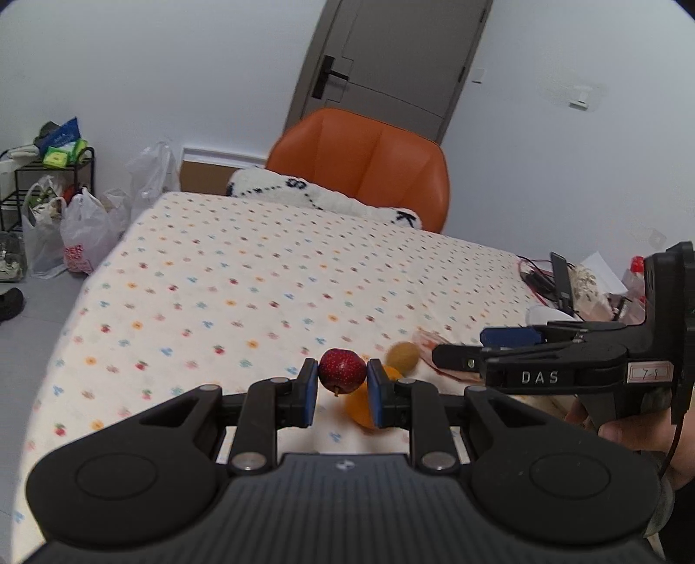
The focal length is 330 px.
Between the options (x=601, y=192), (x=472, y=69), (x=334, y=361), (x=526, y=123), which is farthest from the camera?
(x=472, y=69)

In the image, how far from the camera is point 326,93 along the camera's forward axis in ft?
4.681

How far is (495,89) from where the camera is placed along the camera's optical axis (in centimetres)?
130.0

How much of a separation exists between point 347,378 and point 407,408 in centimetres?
5.1

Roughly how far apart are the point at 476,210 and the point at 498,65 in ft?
2.768

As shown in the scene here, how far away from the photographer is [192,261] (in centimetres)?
28.9

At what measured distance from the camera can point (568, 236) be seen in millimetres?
981

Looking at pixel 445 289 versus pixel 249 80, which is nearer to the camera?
pixel 445 289

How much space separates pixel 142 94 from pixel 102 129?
285 mm

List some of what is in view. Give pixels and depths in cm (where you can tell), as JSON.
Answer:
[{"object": "brownish round fruit", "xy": [403, 355], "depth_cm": 24.4}, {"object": "patterned tablecloth", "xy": [243, 277], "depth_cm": 29.5}, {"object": "small red fruit", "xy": [342, 371], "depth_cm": 14.7}, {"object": "orange", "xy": [362, 411]}]

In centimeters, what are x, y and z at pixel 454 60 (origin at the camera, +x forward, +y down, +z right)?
(143.6, -132.0, 62.9)

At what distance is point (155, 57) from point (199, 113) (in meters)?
0.414

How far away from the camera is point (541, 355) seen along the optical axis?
156 mm

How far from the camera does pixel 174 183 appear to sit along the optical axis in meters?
1.328

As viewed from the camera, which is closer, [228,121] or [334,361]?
[334,361]

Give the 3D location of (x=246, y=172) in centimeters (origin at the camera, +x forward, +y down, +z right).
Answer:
(73.8, -28.9, -24.2)

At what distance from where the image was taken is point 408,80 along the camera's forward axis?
1.470 metres

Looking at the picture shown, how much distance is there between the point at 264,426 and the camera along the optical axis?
0.246ft
